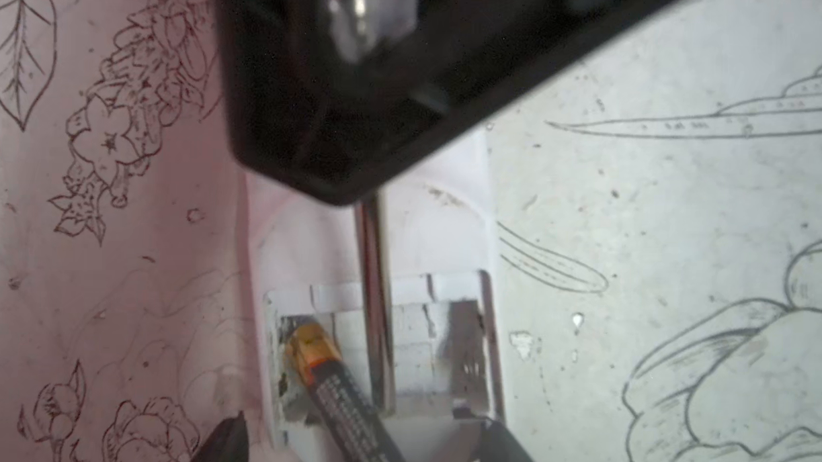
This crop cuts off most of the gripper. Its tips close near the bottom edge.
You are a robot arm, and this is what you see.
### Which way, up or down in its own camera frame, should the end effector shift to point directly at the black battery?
up

